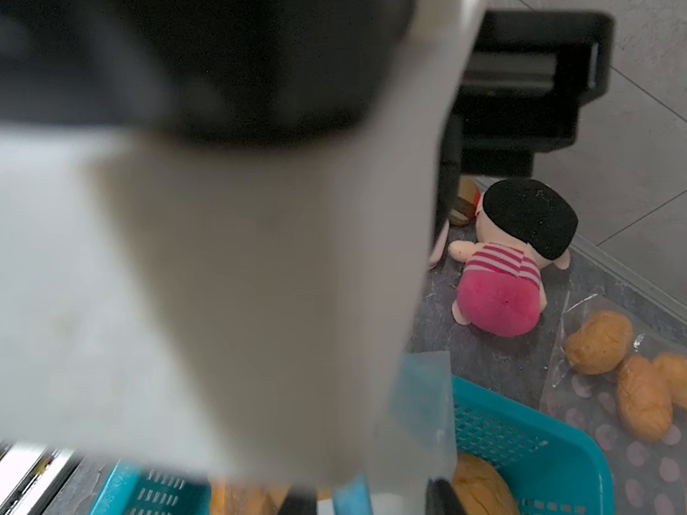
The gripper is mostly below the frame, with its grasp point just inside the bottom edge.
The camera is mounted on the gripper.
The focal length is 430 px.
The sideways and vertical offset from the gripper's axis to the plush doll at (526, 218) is 6.5 inches to the right and 4.1 inches down.
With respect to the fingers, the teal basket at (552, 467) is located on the right.
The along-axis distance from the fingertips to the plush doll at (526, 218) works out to 15.4 inches.
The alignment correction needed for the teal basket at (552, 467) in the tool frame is 6.0 inches to the right and 9.6 inches down.
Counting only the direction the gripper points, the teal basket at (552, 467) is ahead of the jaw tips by 7.8 inches.
